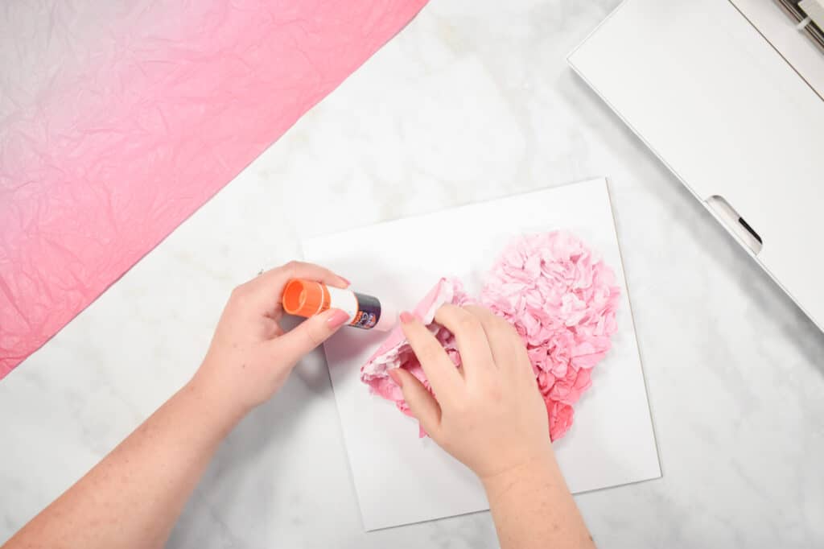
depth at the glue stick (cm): 54.6
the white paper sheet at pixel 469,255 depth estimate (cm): 64.5
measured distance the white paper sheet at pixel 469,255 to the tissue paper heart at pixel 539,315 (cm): 9.6
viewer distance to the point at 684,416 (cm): 64.6
